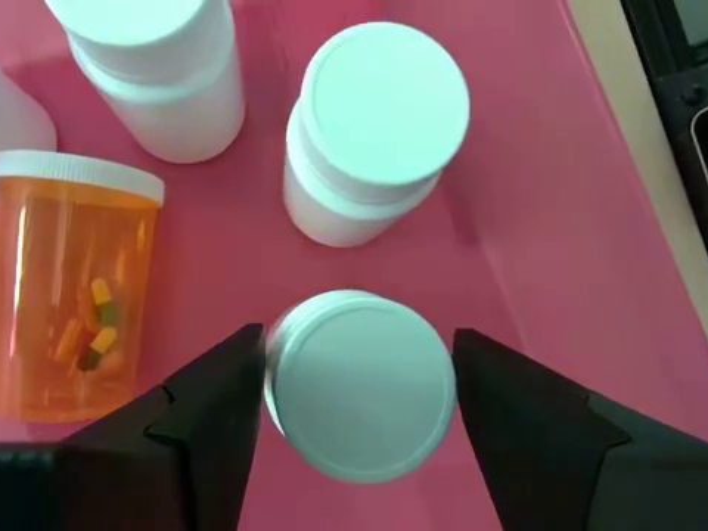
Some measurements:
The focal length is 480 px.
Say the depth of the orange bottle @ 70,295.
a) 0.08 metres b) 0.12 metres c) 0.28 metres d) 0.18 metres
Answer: b
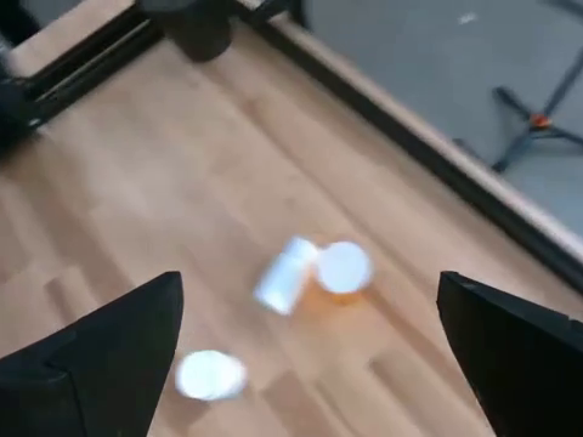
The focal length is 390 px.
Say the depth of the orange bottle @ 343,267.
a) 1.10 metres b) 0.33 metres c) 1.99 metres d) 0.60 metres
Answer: b
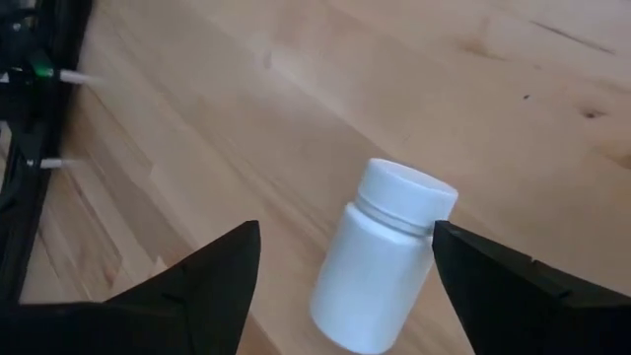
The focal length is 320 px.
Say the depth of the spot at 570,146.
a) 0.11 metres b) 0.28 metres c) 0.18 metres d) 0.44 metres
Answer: a
